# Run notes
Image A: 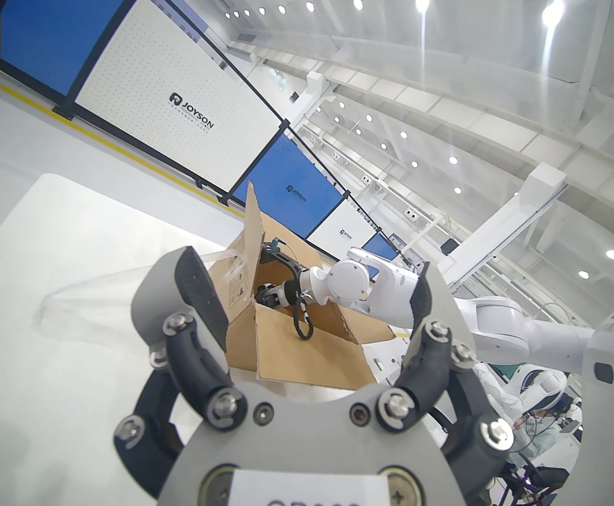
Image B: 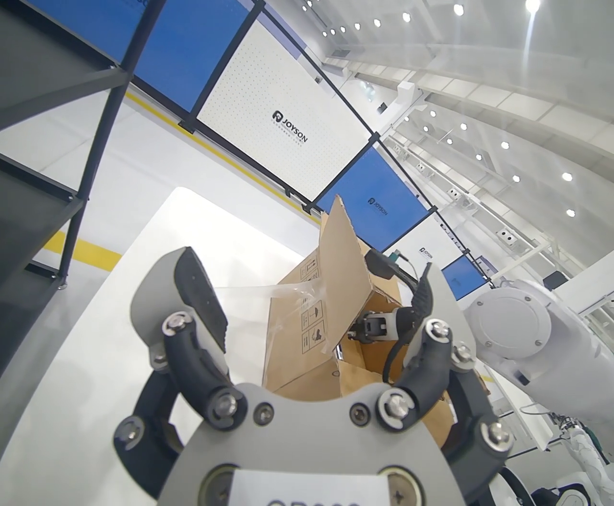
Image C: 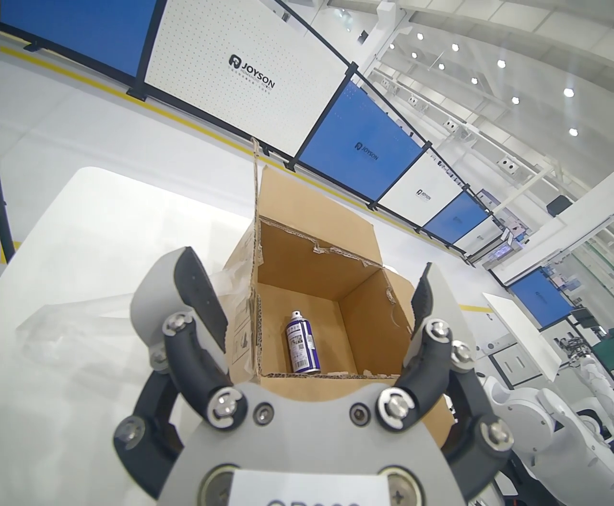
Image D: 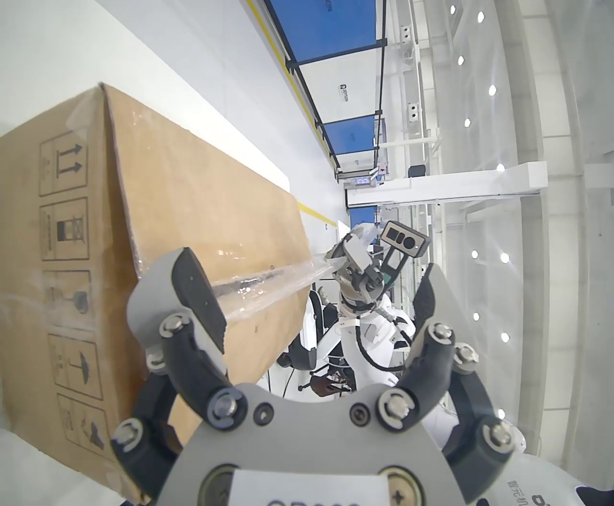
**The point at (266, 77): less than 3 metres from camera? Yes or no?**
yes

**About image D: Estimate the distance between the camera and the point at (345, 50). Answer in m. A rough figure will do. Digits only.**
2.5

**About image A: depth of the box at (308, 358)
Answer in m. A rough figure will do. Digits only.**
0.4

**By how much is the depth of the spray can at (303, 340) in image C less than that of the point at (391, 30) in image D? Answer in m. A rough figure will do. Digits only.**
4.4

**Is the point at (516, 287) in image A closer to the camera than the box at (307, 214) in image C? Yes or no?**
no

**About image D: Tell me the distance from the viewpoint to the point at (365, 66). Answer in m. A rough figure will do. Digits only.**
2.7

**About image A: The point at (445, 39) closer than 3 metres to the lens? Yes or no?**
no

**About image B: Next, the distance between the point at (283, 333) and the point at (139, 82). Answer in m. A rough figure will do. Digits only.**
2.6

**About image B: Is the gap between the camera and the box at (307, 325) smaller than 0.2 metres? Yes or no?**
no

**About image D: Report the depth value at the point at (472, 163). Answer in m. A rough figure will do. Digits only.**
6.3

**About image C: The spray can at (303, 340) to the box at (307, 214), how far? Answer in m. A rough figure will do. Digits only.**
0.2

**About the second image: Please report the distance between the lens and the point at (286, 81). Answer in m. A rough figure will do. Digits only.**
2.0

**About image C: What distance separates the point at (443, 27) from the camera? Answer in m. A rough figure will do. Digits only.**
5.6

